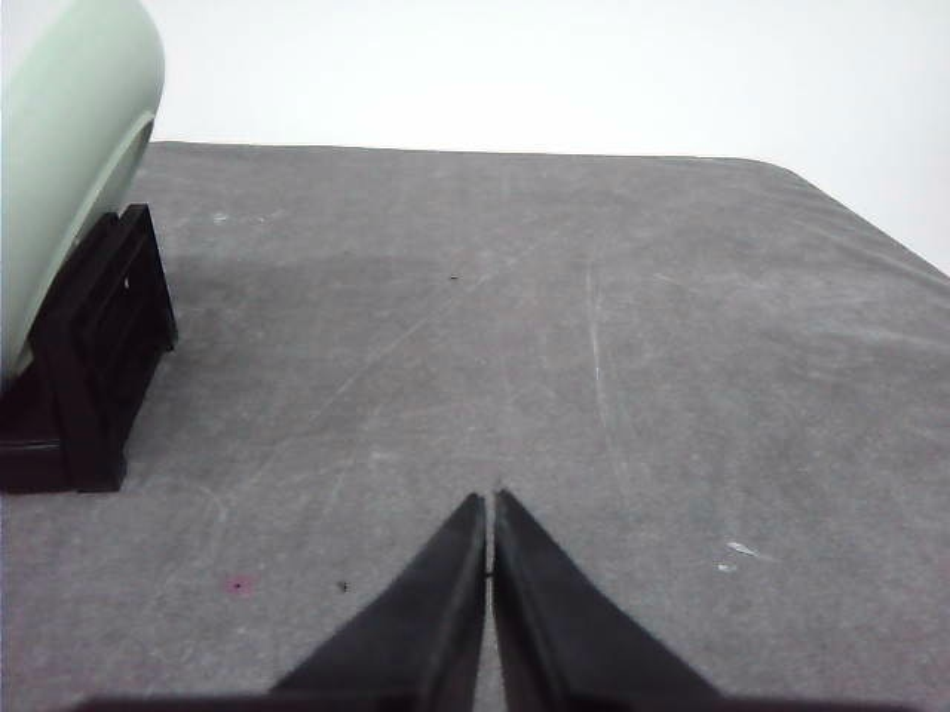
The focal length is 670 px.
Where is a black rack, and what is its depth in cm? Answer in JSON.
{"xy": [104, 330], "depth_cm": 27.4}
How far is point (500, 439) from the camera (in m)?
0.32
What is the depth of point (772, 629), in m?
0.24
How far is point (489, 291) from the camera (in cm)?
44.6
